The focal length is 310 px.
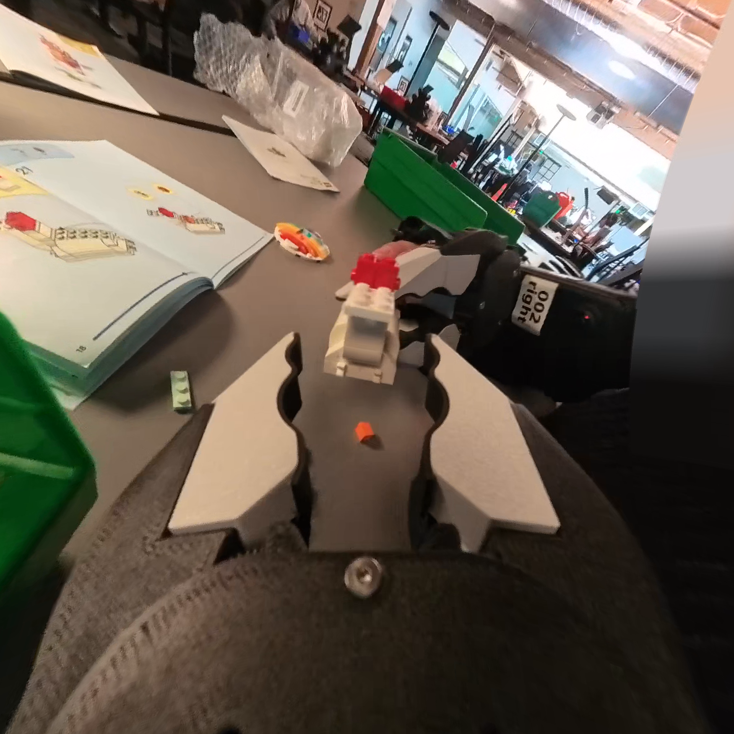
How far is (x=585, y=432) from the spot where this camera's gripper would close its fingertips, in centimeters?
21.1

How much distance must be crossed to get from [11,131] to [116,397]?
0.26 metres

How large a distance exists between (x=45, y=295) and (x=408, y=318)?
199mm

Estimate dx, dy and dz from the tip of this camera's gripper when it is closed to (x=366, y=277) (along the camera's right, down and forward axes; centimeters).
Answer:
(0.0, -2.1, -2.9)

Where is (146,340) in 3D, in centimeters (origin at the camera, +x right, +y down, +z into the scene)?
(-12.5, -1.5, 17.5)

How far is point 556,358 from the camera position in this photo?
25.1 centimetres

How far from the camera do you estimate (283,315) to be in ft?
0.83

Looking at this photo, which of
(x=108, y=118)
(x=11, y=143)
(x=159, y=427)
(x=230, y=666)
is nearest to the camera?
(x=230, y=666)

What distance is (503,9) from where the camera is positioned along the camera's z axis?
14.698 ft

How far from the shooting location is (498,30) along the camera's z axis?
4757 millimetres

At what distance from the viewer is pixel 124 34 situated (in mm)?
2860

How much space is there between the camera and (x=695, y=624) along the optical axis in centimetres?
13.1

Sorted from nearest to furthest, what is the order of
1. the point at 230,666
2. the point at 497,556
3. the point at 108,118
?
1. the point at 230,666
2. the point at 497,556
3. the point at 108,118

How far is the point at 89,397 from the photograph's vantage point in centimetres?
14.8

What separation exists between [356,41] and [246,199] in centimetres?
671.2

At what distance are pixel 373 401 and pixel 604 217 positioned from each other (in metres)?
5.71

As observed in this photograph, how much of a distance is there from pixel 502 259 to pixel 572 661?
212mm

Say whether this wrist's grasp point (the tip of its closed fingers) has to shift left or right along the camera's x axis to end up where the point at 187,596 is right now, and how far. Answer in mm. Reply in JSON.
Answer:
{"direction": "left", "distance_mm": 28}

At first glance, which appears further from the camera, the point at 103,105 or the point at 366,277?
the point at 103,105

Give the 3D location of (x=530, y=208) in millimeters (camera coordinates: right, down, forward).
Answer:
(1911, -1848, 3600)

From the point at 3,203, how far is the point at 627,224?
20.326 feet

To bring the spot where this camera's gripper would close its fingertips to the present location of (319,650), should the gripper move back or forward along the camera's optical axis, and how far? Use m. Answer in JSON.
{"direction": "back", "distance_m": 0.110}

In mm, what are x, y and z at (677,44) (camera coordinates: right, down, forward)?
(3641, -3780, 3606)

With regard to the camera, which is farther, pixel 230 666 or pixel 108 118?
pixel 108 118

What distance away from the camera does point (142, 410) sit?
0.15 metres

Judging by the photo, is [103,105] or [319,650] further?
[103,105]

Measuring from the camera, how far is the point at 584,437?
0.24 meters
